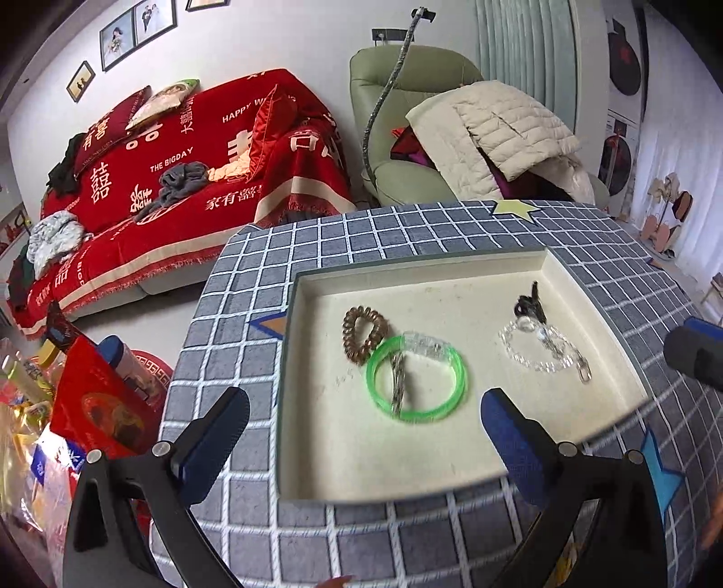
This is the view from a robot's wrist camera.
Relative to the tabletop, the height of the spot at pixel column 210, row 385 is 0.0 in.
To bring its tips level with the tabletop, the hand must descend 3.1 in.
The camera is 7.7 in above the tabletop.
